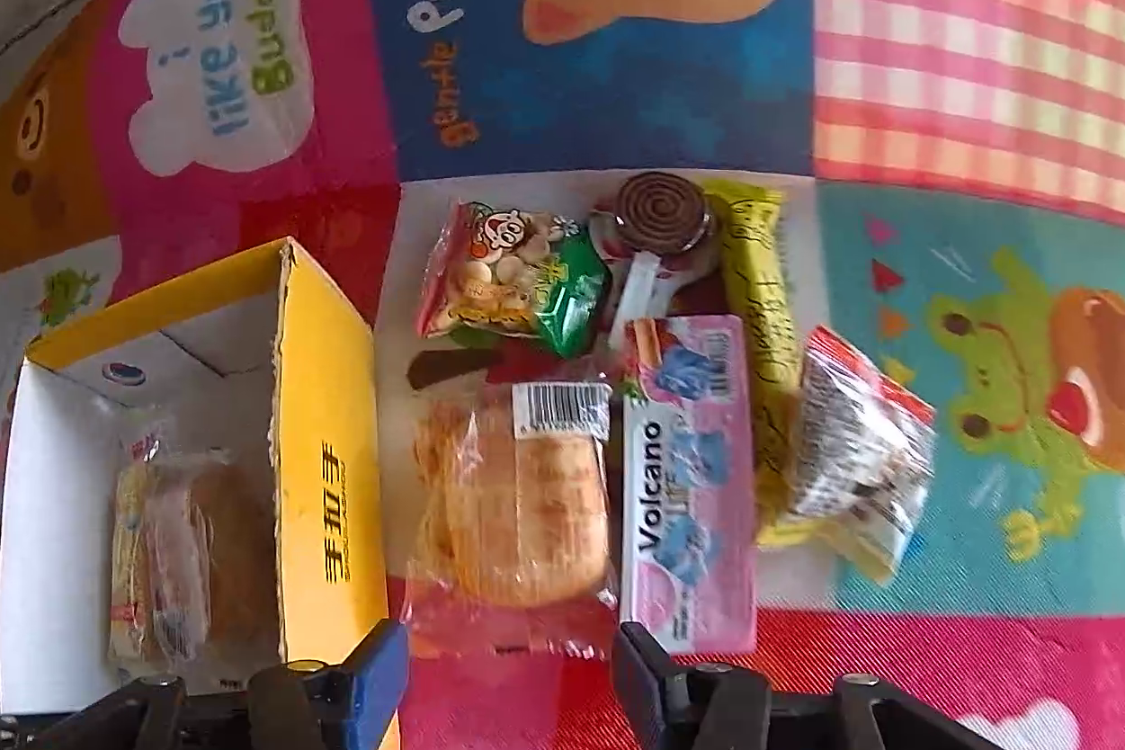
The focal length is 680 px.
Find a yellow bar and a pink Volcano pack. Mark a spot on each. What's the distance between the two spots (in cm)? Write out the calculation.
Yellow bar: pixel (760, 321), depth: about 23.3 cm
Pink Volcano pack: pixel (692, 492), depth: about 22.2 cm
Offset in the image plane: about 7.0 cm
Depth offset = 23.3 - 22.2 = 1.1 cm
Total distance = sqrt(offset in the image plane^2 + depth offset^2) = sqrt(7.0^2 + 1.1^2) = 7.1 cm
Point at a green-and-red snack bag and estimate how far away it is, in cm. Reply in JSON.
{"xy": [508, 281], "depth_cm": 26.6}
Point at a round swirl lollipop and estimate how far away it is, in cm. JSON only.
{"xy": [658, 213], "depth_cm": 26.1}
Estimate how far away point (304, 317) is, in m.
0.224
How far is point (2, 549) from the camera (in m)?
0.227
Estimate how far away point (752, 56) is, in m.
0.238
